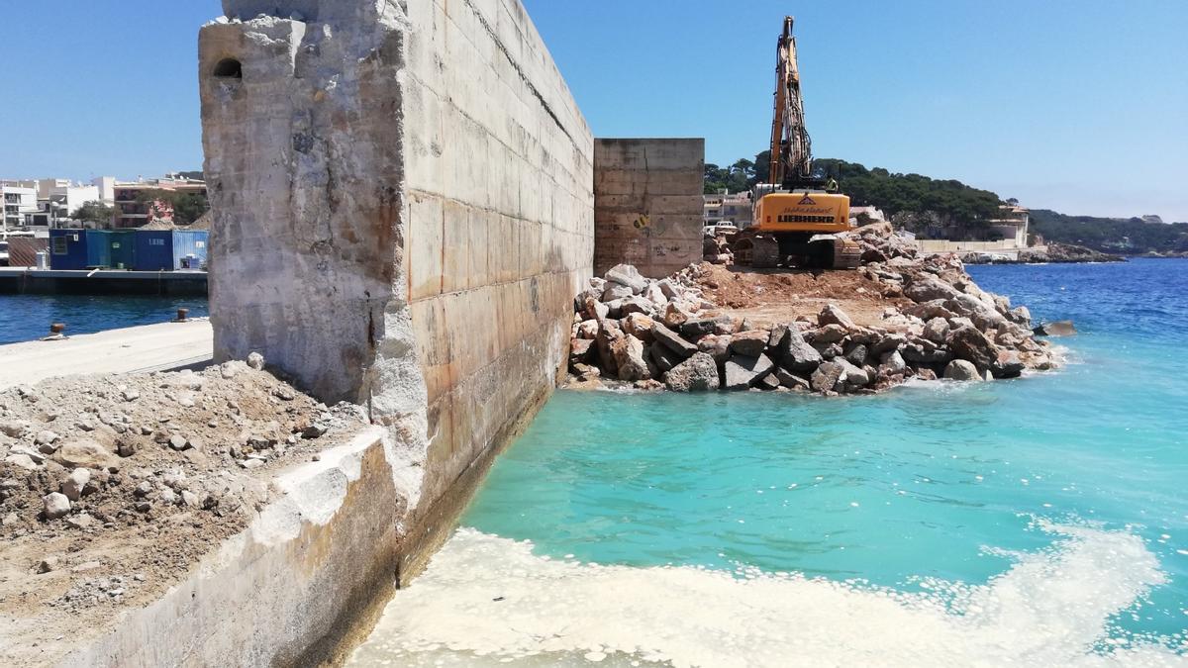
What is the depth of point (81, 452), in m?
2.814
